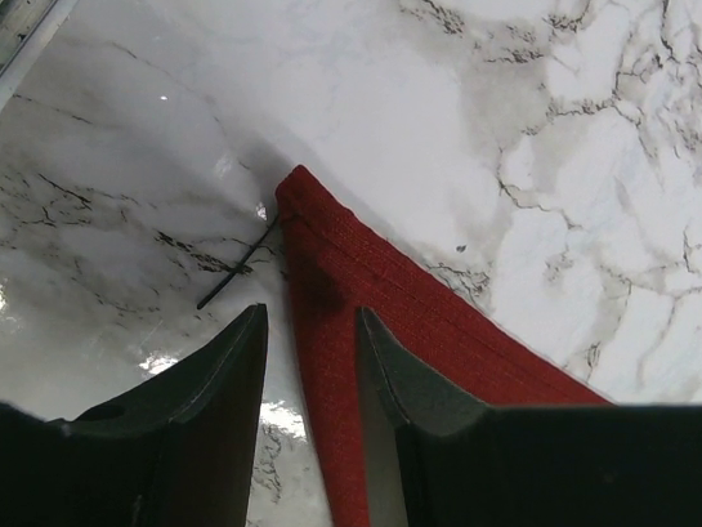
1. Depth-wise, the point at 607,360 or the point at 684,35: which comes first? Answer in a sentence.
In the depth comparison of the point at 607,360 and the point at 684,35, the closer one is the point at 684,35.
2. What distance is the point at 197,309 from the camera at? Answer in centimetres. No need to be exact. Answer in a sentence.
The estimated depth of the point at 197,309 from the camera is 15 centimeters.
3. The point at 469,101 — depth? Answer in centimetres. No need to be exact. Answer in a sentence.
The range from the camera to the point at 469,101 is 17 centimeters.
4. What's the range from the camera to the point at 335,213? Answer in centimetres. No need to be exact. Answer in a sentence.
The camera sees the point at 335,213 at a depth of 16 centimeters.
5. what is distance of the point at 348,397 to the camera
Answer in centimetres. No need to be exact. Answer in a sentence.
The range from the camera to the point at 348,397 is 18 centimeters.
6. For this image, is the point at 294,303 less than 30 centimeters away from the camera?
yes
